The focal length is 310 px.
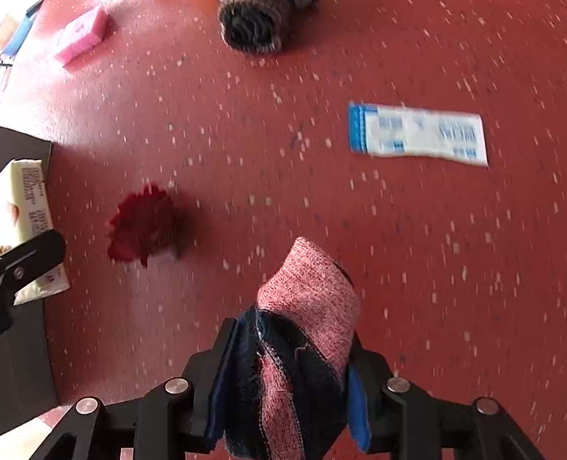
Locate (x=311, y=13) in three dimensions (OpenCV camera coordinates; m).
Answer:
(0.019, -0.152, 0.175)

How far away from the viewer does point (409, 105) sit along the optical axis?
156mm

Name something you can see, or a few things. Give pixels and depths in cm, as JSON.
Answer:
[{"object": "pink-and-navy knit sock", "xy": [304, 349], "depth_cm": 8.2}]

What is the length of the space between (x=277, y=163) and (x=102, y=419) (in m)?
0.149

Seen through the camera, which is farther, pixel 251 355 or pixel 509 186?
pixel 509 186

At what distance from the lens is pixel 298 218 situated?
16.7 centimetres

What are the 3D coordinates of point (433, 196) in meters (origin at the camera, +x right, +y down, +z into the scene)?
(0.079, -0.019, 0.150)

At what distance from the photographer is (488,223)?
141 mm

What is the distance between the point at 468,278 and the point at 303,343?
0.361ft

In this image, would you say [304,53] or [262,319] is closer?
[262,319]

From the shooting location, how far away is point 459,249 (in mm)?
144

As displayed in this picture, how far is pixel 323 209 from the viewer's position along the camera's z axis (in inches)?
6.46

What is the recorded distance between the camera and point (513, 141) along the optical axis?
139 millimetres

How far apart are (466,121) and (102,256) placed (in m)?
0.259

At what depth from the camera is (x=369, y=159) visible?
0.160 m

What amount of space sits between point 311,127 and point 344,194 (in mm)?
44

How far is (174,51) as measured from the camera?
20.0cm

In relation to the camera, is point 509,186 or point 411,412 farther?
point 509,186
